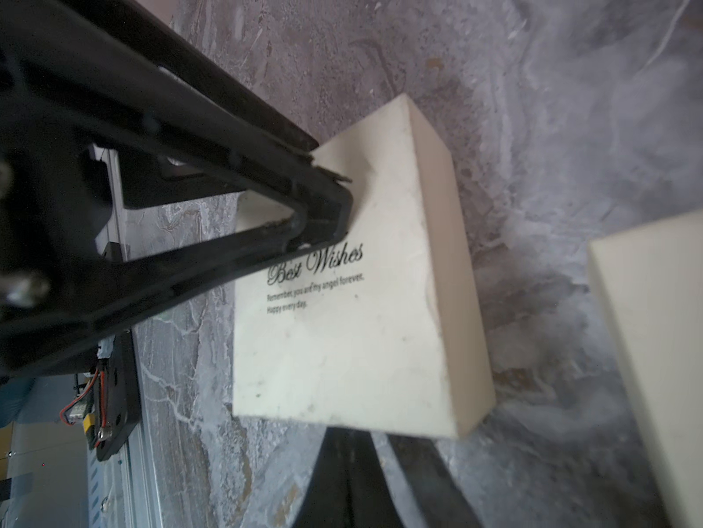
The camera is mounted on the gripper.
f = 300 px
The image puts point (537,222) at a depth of 3.3 inches.
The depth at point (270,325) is 3.8 inches.
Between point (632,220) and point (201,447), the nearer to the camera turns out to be point (632,220).
